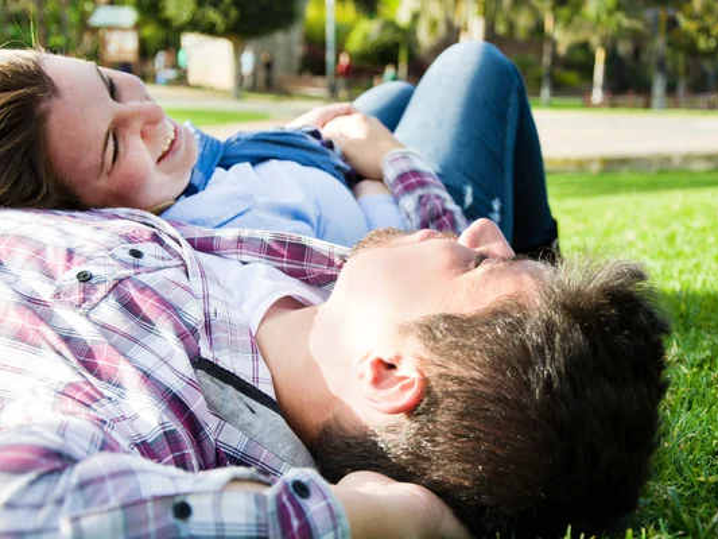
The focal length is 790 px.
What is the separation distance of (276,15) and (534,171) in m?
33.6

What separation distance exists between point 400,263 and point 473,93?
1.97 meters

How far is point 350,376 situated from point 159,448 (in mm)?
437

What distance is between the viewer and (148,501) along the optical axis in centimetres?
115

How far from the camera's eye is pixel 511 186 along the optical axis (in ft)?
11.3

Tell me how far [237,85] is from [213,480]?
36021mm

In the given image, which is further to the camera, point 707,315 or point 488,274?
point 707,315

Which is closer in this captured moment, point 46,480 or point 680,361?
point 46,480

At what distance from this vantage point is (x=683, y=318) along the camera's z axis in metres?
3.45

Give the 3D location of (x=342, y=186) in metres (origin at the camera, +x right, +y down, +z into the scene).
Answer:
(-0.06, -0.31, 2.92)

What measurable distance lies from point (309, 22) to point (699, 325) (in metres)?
52.0

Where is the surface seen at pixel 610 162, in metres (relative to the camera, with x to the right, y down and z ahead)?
(4.43, -1.89, 13.89)

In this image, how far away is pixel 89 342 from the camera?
5.42 feet

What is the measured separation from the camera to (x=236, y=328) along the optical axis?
6.20 ft

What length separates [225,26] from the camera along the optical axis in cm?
3455

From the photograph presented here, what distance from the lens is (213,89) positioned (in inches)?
1587

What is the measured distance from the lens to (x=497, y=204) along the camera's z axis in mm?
3299

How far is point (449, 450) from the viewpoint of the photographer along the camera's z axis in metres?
1.49

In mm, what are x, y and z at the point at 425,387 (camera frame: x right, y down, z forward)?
(129, 230, 1543)

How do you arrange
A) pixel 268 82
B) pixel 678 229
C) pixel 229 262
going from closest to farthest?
pixel 229 262 < pixel 678 229 < pixel 268 82

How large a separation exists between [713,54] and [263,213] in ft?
161

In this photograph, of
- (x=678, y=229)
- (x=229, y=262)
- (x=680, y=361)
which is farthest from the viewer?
(x=678, y=229)

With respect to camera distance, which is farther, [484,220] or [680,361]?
[680,361]
